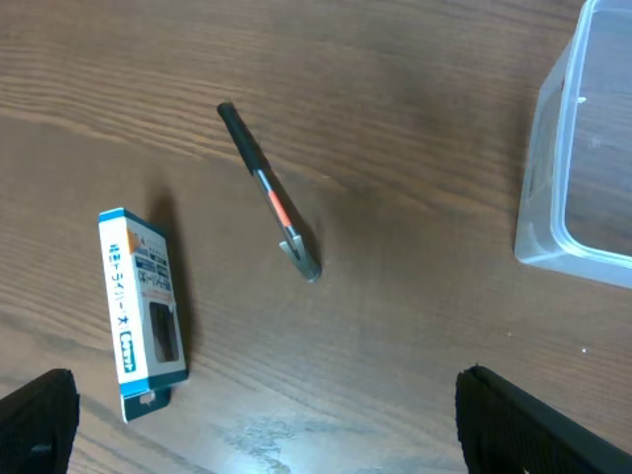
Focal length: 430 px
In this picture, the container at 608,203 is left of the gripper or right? Right
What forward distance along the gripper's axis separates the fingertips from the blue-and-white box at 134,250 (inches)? Approximately 8.2 in
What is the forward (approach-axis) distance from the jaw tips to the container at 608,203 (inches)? Approximately 9.8 in
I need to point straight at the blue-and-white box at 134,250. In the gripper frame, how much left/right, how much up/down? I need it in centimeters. 10.6 cm left, 7.5 cm down
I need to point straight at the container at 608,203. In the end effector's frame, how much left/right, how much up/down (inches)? 10.5 in right, 2.1 in down
